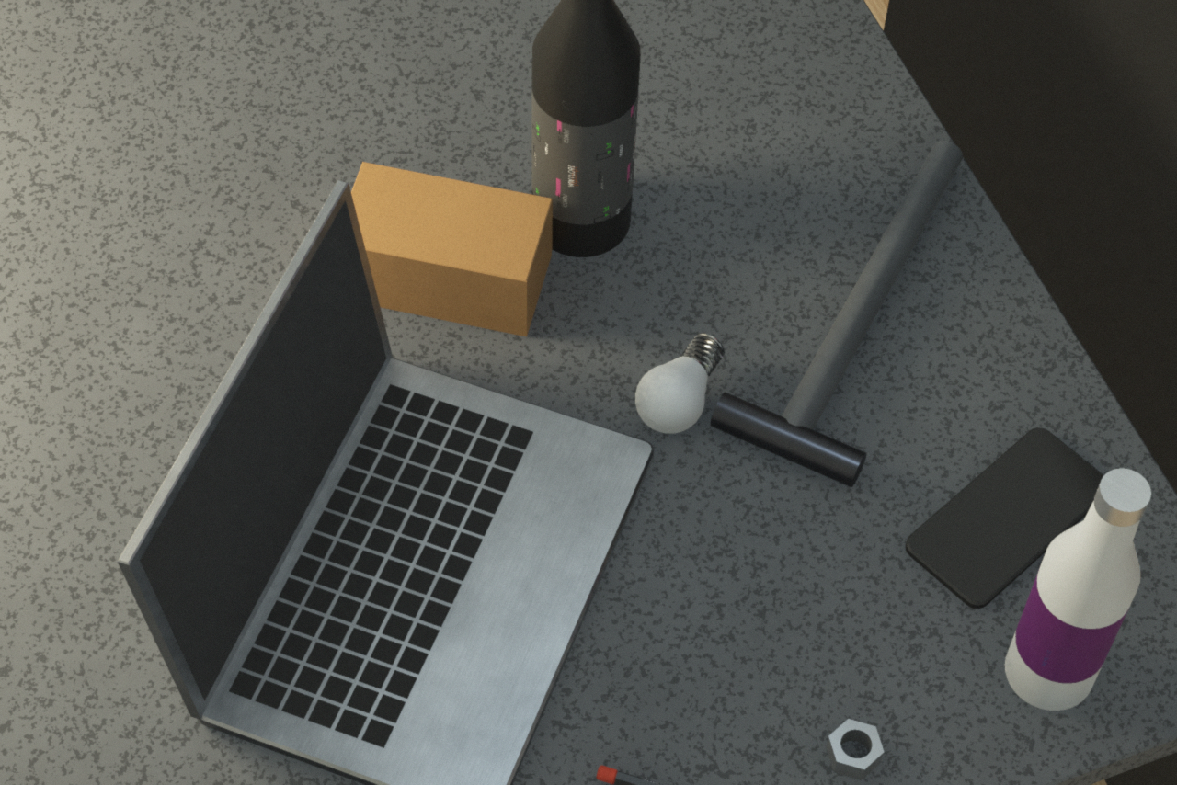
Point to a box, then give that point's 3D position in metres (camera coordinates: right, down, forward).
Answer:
(453, 247), at (-0.097, -0.104, 1.601)

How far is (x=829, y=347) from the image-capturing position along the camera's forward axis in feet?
5.29

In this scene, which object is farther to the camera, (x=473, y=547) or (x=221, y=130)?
(x=221, y=130)

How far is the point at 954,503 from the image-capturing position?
1.56 metres

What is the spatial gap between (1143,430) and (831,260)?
53.7cm

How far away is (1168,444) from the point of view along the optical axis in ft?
6.71

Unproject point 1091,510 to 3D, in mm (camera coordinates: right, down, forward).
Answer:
(300, 70, 1326)

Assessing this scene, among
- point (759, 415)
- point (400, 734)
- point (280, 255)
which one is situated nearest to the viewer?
point (400, 734)

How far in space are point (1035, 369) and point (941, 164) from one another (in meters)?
0.18

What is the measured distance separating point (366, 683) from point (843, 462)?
36.7 cm

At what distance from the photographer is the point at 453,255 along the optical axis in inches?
62.85

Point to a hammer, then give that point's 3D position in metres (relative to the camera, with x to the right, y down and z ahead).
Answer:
[842,341], at (0.185, -0.037, 1.615)

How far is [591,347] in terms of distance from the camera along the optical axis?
64.48 inches

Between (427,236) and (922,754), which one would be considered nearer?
(922,754)

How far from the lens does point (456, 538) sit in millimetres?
1530

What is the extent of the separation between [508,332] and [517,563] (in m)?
0.20

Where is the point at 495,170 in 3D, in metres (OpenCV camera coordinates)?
(-0.073, -0.173, 1.731)

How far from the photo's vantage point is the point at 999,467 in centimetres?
157.7

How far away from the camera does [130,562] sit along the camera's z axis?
4.265 feet
